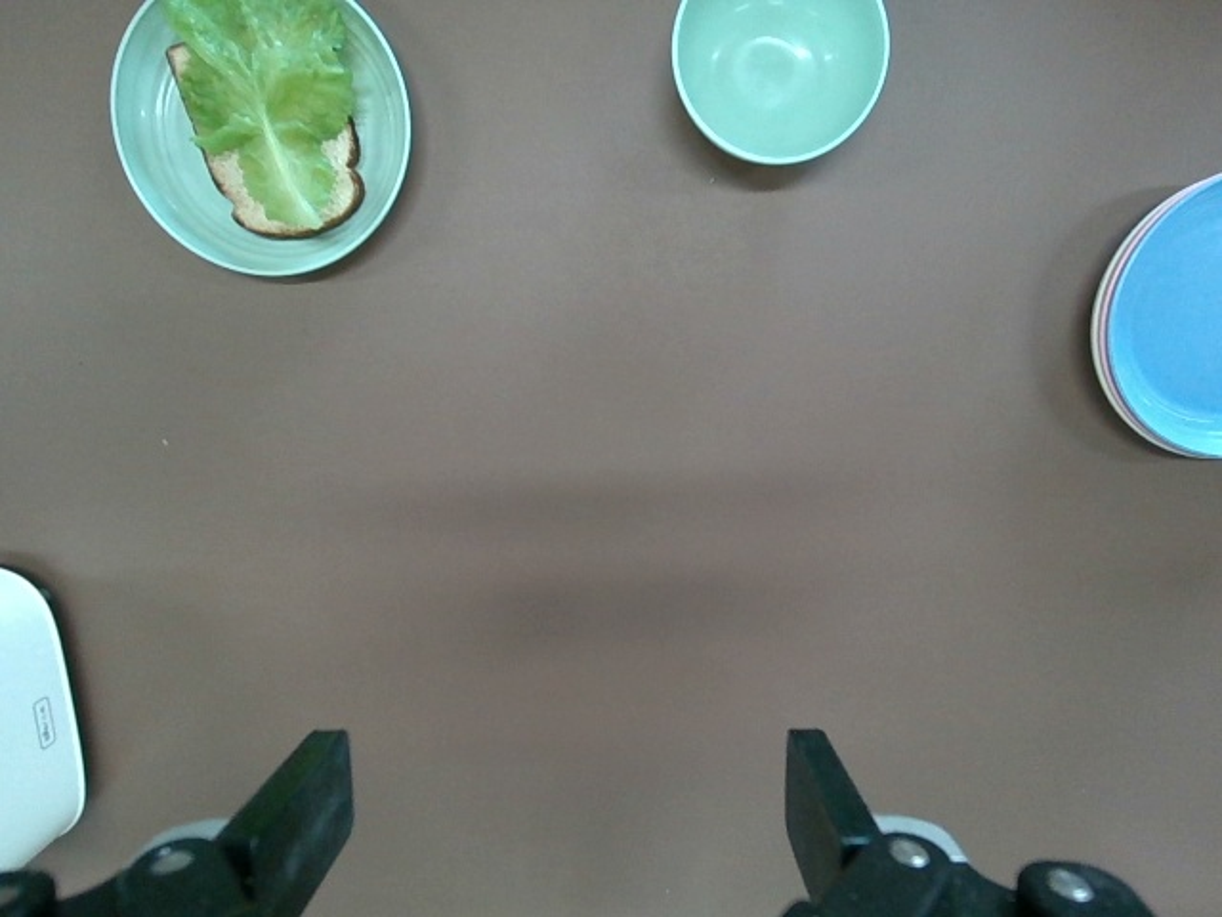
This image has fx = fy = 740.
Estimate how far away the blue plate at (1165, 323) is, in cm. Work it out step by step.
Real size ≈ 15.4 cm
Edges: (1163, 214), (1163, 438)
Size in pixels = 438 - 214 = 224 px
Depth = focal length * real size / size in pixels = 740 * 15.4 / 224 = 50.9 cm
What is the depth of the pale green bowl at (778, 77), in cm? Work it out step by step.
Real size ≈ 12.7 cm
Edges: (676, 82), (883, 82)
Size in pixels = 883 - 676 = 207 px
Depth = focal length * real size / size in pixels = 740 * 12.7 / 207 = 45.4 cm
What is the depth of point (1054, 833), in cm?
60.6
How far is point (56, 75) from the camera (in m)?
0.507
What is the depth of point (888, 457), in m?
0.551
